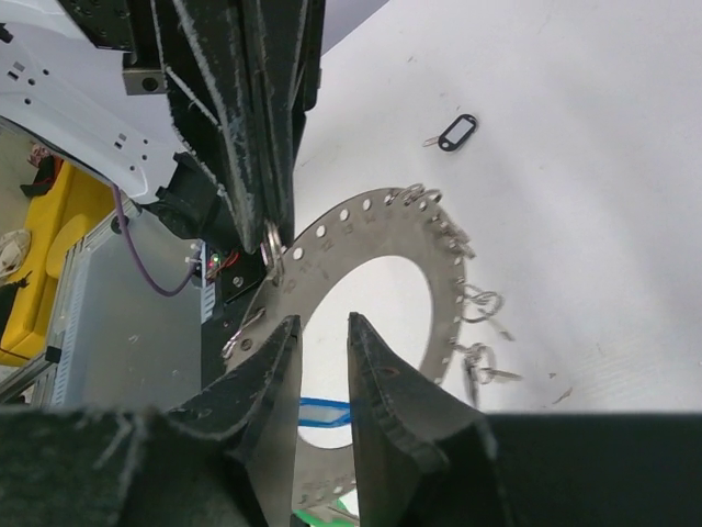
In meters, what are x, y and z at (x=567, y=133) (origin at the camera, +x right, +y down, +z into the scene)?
(0.191, -0.115, 0.426)

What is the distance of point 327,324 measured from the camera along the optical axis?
19.22 inches

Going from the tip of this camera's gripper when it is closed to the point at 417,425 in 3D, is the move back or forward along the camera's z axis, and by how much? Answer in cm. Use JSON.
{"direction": "back", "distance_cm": 8.1}

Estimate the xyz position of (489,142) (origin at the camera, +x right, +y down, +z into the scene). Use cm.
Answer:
(13.6, -11.9, 47.3)

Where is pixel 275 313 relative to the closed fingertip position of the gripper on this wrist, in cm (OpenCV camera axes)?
(-1.8, -0.2, 1.4)

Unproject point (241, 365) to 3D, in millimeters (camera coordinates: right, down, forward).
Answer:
(-23, 21, 99)

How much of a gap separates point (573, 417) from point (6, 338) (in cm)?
274.2

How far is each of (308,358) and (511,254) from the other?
0.220 meters

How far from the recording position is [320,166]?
0.615m

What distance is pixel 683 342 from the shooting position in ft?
1.012

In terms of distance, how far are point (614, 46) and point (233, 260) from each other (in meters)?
0.477

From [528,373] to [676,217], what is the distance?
151 millimetres

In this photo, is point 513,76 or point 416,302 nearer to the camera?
point 416,302

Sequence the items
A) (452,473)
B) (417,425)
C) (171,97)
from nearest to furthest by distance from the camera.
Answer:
(452,473) < (417,425) < (171,97)

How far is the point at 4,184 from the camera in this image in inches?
112.23

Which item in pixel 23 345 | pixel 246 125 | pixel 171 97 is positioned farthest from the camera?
pixel 23 345

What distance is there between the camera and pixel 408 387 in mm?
88

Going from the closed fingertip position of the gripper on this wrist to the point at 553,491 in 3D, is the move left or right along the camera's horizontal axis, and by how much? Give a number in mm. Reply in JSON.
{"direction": "right", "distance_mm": 21}

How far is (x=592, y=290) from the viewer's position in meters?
0.355

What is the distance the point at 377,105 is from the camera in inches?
23.69

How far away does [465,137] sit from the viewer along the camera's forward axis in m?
0.488

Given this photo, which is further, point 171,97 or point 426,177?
point 426,177

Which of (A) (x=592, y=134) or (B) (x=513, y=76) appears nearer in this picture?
(A) (x=592, y=134)

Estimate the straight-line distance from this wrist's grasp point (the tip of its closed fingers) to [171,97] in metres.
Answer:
0.107

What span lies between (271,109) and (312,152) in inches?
20.13

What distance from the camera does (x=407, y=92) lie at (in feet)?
1.900

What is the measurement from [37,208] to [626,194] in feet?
10.552
